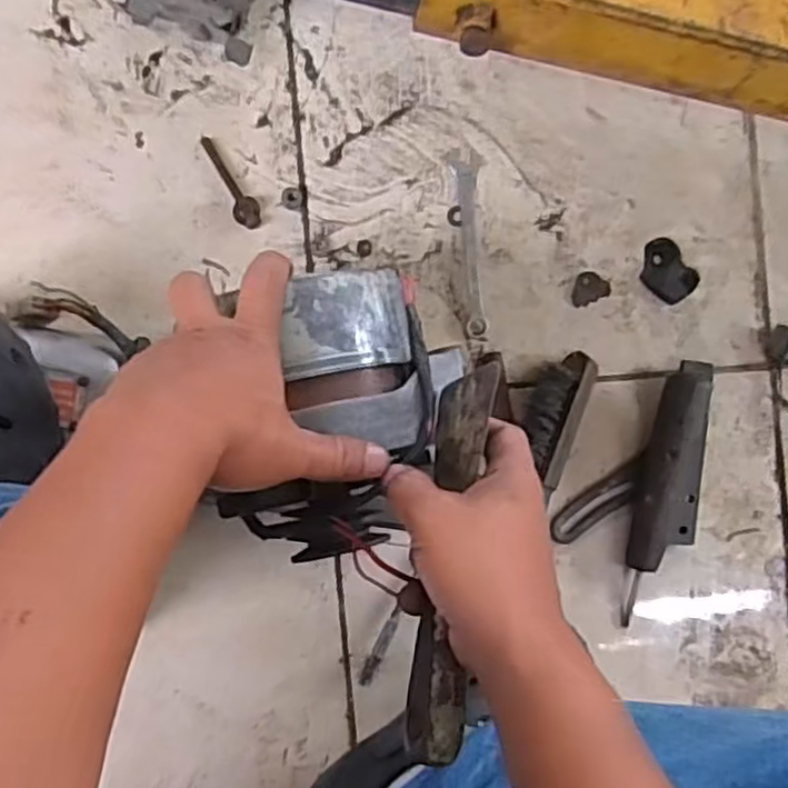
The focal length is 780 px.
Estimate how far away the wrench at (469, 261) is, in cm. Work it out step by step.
Edge pixels: (463, 151), (472, 346)
Real size across the line of sight ≈ 16.4 cm
Apparent size = √((472 - 463)² + (346 - 151)²) = 195 px
Distance = focal length × real size / apparent size = 780 × 16.4 / 195 = 65.6 cm
